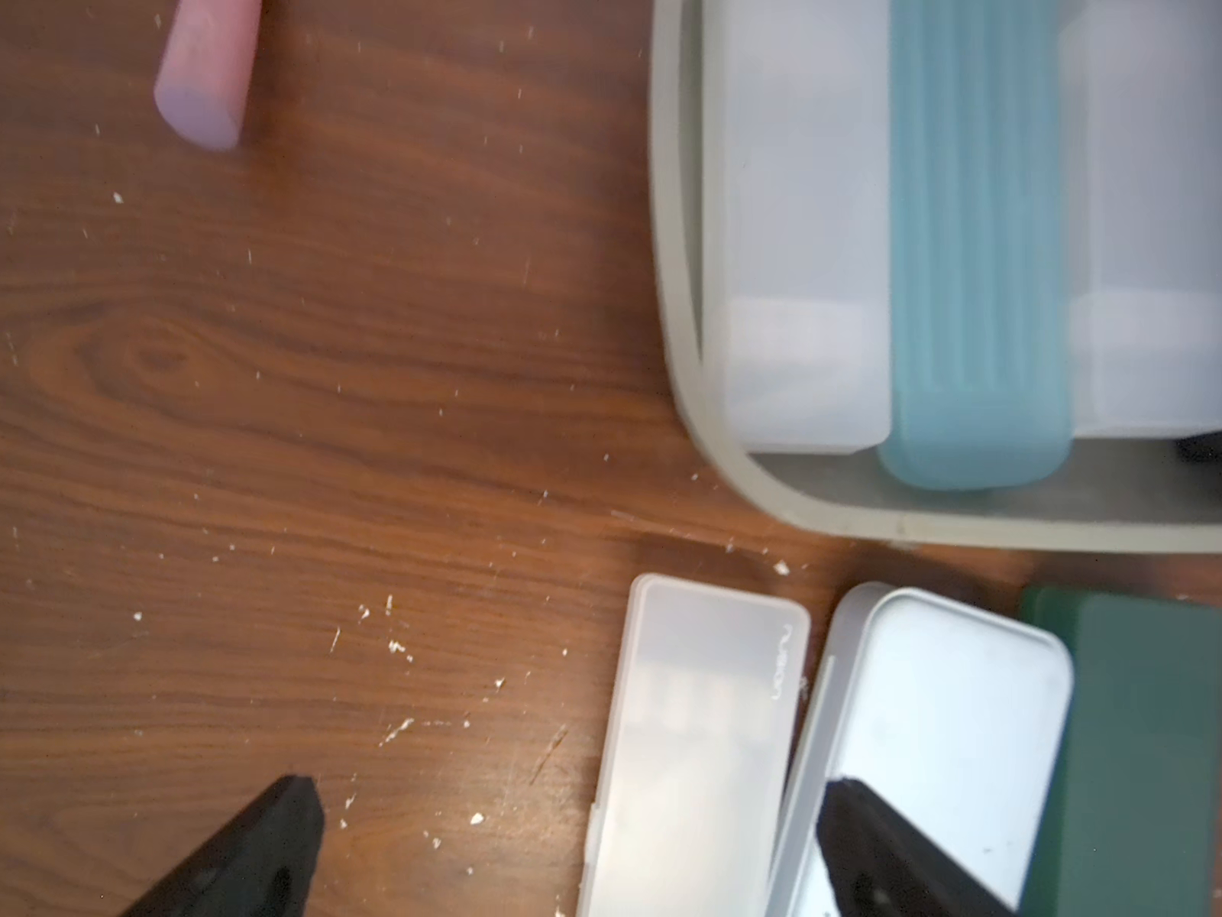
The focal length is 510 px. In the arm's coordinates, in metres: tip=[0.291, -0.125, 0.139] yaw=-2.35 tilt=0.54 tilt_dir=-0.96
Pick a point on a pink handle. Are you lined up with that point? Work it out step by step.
Pink handle: at (204, 78)
Going straight down, the gripper lands at: (537, 628)
Error right in the image ≈ -0.120 m
Error up in the image ≈ 0.192 m
Image right, in the arm's axes = (cos(yaw), sin(yaw)) = (cos(-2.35), sin(-2.35)) = (-0.703, -0.711)
Image up, in the arm's axes = (-sin(yaw), cos(yaw)) = (0.711, -0.703)
Move = error right · image right + error up · image up = -0.120 · (-0.703, -0.711) + 0.192 · (0.711, -0.703) = (0.221, -0.050) m
New position = tip + move = (0.291, -0.125) + (0.221, -0.050) = (0.512, -0.175) m
Distance to move = √(0.221² + (-0.050)²) = 0.227 m
Lined up (within 0.02 m)? 0.227 ≥ 0.02, so no
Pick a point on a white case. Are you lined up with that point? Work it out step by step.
White case: at (703, 714)
Going straight down, the gripper lands at: (537, 628)
Error right in the image ≈ 0.063 m
Error up in the image ≈ -0.027 m
Image right, in the arm's axes = (cos(yaw), sin(yaw)) = (cos(-2.35), sin(-2.35)) = (-0.703, -0.711)
Image up, in the arm's axes = (-sin(yaw), cos(yaw)) = (0.711, -0.703)
Move = error right · image right + error up · image up = 0.063 · (-0.703, -0.711) + (-0.027) · (0.711, -0.703) = (-0.063, -0.026) m
New position = tip + move = (0.291, -0.125) + (-0.063, -0.026) = (0.228, -0.151) m
Distance to move = √((-0.063)² + (-0.026)²) = 0.068 m
Lined up (within 0.02 m)? 0.068 ≥ 0.02, so no
